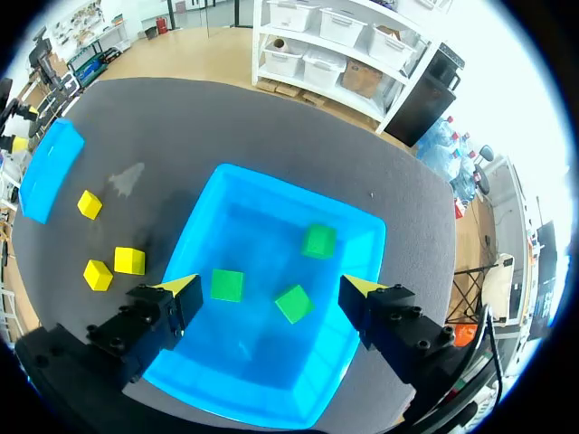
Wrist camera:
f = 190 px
### Give me the depth of the spot at pixel (399, 265). A rough figure will do.
220 millimetres

### Which is farther away in this picture, the spot at pixel (223, 264) or the green cube located at (225, 285)?
The spot at pixel (223, 264)

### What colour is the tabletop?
The tabletop is dark grey.

### Where along the depth axis is the spot at pixel (201, 71), counting from the camera? A rough figure will do.
1409 millimetres

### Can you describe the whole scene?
Two black robot grippers with yellow tips reach over a dark table, on either side of a blue tray holding green cubes. Yellow cubes and another blue container are on the left side of the table. Behind it is a room with a white shelf of storage bins and some plastic bottles on the right.

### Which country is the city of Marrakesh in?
Morocco

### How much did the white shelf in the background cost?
I can't tell from the photo what the shelf cost.

### Who's closer to the camera, the spot at pixel (372, 193) or the spot at pixel (304, 206)?
The spot at pixel (304, 206)

